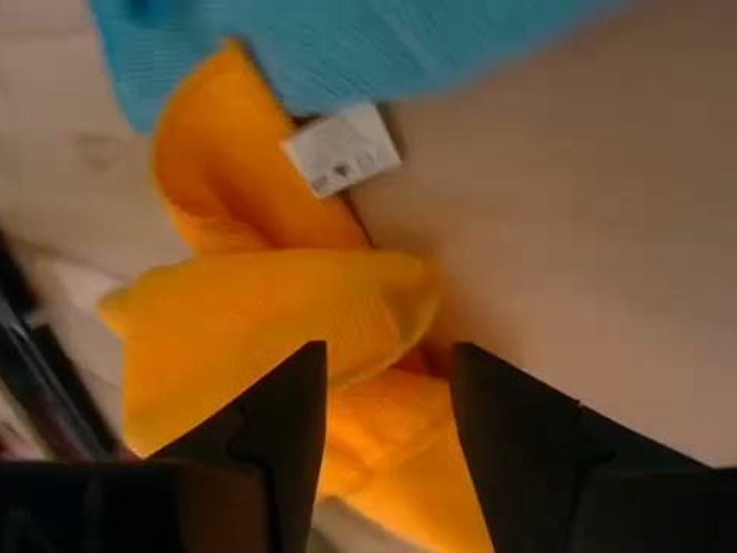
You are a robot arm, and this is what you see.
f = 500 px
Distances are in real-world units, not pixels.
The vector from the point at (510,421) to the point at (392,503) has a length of 0.11 meters.
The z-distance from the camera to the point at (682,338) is 0.12 meters.
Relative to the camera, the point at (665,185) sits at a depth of 0.11 meters.
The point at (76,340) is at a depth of 0.45 meters.
